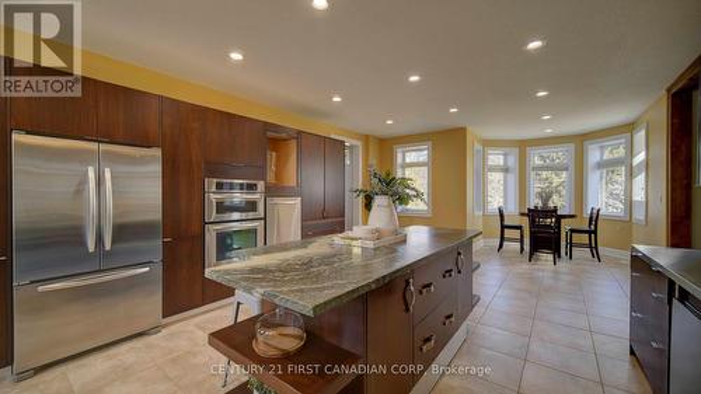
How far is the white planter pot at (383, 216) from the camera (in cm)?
218.2
